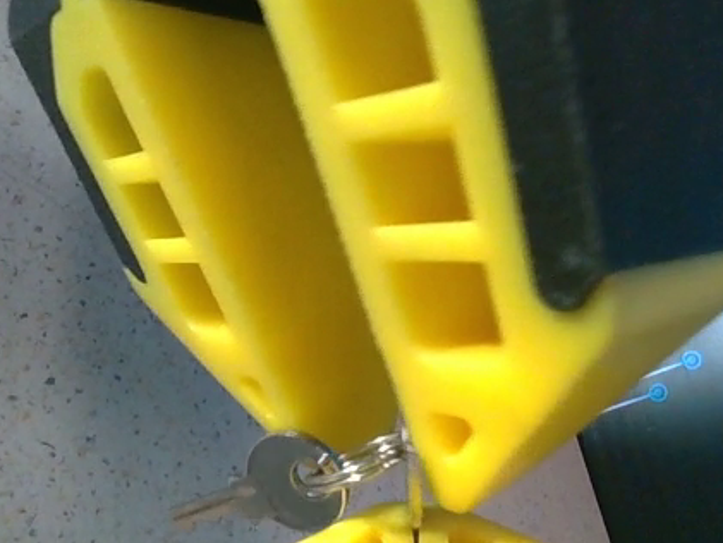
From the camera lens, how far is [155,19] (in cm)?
7.0

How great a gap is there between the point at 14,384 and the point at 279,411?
211 mm

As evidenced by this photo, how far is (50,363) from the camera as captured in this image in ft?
0.888

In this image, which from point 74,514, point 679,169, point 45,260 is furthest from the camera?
point 45,260

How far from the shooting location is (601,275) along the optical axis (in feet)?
0.145

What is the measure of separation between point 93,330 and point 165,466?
0.213 feet

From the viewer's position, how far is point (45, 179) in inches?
12.02

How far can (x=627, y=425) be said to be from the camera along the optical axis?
2.048ft

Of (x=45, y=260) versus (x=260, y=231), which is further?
(x=45, y=260)

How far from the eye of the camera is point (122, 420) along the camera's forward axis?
283 millimetres

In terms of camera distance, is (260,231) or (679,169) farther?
(260,231)

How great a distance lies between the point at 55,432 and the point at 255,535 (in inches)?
3.99

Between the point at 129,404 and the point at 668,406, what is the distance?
0.502 m

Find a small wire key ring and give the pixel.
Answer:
[354,464]

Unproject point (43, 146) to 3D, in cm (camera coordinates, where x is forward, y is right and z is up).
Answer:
(31.2, -14.2, 5.6)

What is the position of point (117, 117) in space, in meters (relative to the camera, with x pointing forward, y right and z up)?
(0.077, -0.027, 0.017)

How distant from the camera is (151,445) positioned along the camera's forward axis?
288mm

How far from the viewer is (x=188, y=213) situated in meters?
0.074
